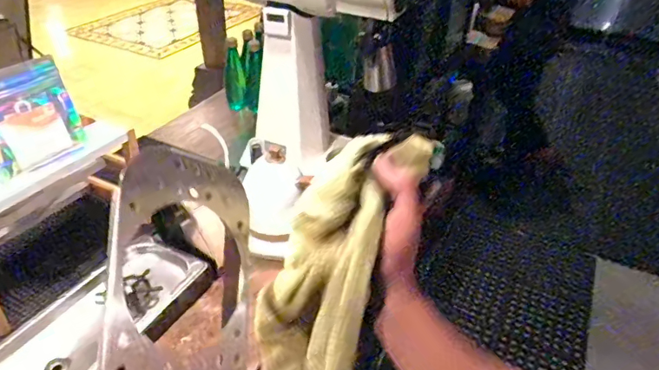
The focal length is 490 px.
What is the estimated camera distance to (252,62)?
1325mm

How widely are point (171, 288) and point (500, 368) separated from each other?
0.595m

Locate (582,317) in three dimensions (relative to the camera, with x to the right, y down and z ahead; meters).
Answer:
(0.325, 0.171, 0.640)

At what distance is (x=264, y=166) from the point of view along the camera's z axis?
893 mm

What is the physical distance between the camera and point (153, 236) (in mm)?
899

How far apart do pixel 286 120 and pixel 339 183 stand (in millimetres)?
713

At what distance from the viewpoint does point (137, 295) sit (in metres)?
0.815

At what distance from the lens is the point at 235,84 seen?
1370 mm

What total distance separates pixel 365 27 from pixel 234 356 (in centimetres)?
71.1

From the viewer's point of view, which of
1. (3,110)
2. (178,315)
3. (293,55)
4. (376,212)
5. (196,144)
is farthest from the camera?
(196,144)

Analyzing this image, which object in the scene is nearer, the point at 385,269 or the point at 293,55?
the point at 385,269

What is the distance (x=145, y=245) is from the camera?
889mm

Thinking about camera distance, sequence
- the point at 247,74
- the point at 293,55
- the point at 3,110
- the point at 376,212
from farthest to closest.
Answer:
1. the point at 247,74
2. the point at 293,55
3. the point at 3,110
4. the point at 376,212

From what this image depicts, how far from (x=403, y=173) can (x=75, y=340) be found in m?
0.630

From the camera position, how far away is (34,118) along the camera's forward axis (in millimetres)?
740

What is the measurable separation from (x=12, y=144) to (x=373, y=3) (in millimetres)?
633

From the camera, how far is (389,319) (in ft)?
1.327

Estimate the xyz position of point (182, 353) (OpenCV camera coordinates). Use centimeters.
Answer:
(-23.2, 26.7, 77.0)

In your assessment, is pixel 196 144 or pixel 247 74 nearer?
pixel 196 144

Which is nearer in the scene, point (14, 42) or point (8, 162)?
point (8, 162)

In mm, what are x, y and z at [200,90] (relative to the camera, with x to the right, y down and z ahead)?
(-695, -512, 2641)

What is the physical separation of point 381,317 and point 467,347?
0.247ft

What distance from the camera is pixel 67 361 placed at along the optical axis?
72.5cm
